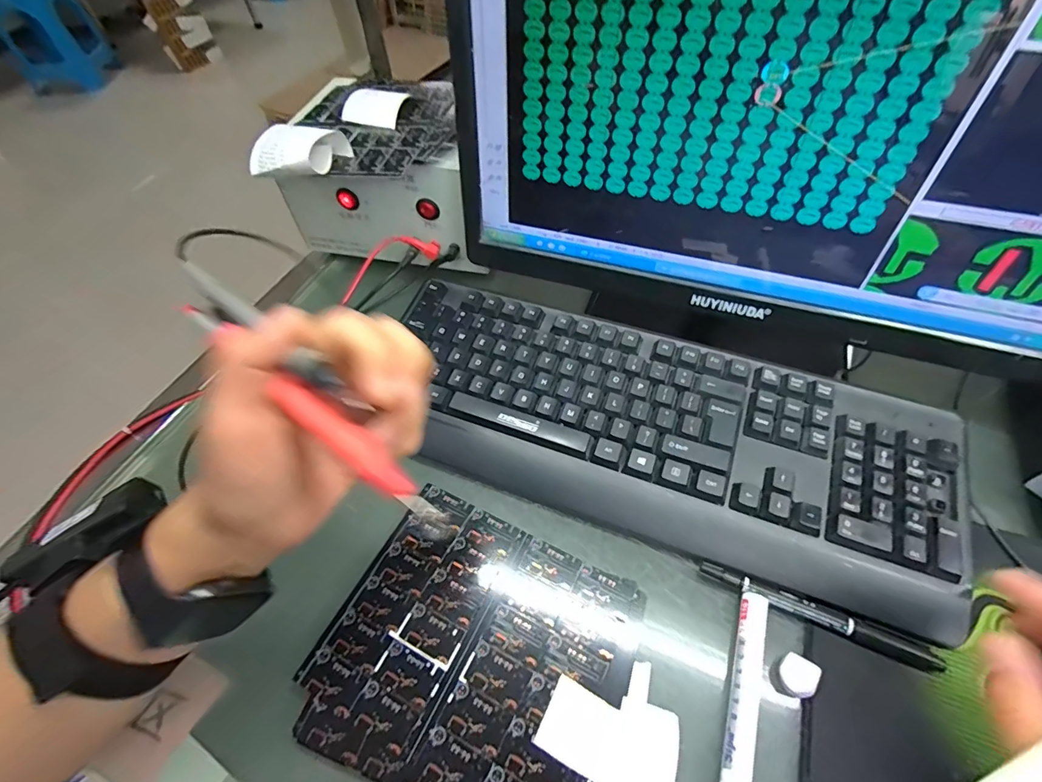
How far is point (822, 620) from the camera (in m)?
0.295
